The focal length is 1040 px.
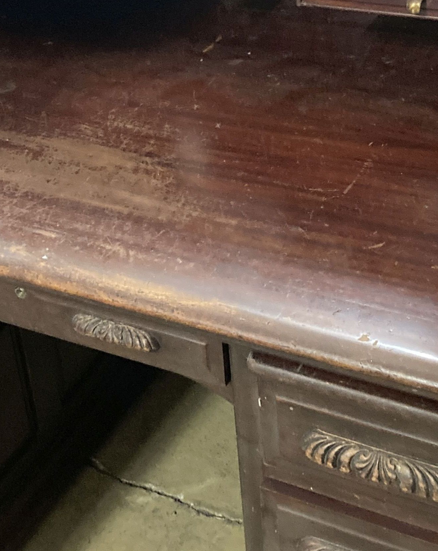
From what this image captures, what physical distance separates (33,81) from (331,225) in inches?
24.1

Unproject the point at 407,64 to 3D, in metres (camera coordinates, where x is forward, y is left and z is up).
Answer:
(1.54, -0.28, 0.31)

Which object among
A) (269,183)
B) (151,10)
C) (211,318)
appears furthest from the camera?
(151,10)

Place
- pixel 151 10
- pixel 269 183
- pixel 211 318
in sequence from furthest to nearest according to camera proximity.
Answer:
pixel 151 10, pixel 269 183, pixel 211 318

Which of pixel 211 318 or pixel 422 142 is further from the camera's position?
pixel 422 142

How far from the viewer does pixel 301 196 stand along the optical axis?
4.13 ft

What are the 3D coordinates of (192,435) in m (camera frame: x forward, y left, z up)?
(2.20, 0.06, -0.33)

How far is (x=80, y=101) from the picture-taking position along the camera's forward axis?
152 centimetres

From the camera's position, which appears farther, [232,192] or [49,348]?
[49,348]

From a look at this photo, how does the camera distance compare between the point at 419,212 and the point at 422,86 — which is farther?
the point at 422,86

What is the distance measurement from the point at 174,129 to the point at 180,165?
10 cm

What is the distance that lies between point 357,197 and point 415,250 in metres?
0.13

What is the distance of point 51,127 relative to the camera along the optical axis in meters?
1.46

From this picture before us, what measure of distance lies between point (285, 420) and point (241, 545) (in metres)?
0.83

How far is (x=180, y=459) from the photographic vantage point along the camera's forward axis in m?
2.15

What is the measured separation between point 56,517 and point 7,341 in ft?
1.31

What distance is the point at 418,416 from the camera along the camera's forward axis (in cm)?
108

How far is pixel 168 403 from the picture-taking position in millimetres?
2285

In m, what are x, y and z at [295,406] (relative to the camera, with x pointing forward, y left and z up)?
(1.17, -0.08, -0.15)

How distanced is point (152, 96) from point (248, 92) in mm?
139

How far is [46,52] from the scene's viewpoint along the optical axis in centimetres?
167

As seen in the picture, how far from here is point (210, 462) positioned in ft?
7.00

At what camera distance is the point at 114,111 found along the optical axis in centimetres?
148
